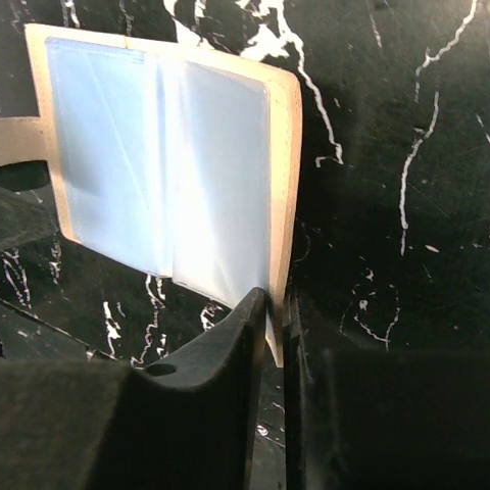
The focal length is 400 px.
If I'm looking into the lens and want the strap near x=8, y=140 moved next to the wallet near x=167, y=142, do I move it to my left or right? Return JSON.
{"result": "left"}

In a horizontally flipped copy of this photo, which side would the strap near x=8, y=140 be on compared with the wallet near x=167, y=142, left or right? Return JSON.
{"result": "right"}

